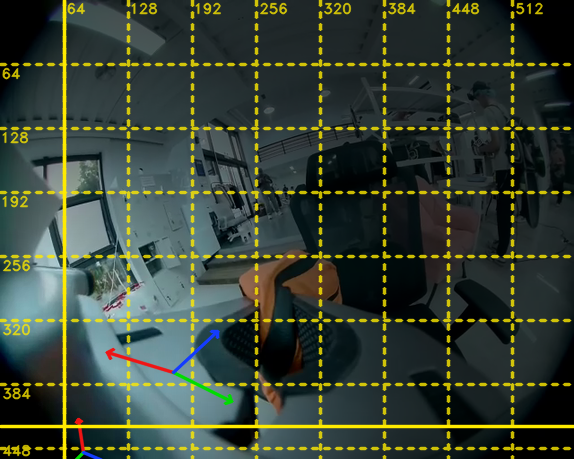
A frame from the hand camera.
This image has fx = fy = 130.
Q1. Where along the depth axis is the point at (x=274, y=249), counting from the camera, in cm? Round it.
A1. 205 cm

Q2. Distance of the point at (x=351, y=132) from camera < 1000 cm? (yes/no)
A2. yes

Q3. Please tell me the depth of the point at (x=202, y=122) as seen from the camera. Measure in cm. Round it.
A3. 177 cm

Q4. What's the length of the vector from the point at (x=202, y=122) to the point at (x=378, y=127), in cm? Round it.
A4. 263 cm

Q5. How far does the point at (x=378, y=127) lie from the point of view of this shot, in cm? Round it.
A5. 106 cm

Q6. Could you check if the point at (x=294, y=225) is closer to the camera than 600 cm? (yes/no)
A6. yes

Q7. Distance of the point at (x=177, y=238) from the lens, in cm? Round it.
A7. 171 cm

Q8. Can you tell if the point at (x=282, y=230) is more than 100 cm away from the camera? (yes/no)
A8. yes

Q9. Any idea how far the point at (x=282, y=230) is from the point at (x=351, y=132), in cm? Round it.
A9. 619 cm

